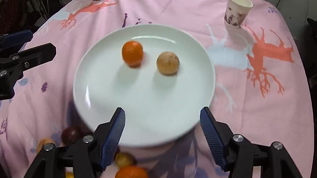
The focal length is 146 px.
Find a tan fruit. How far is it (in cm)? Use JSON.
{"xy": [167, 63], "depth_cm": 24.9}
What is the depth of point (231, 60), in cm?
28.6
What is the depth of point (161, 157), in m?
0.191
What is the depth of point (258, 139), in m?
0.186
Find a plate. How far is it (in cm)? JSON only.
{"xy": [108, 98], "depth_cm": 24.4}
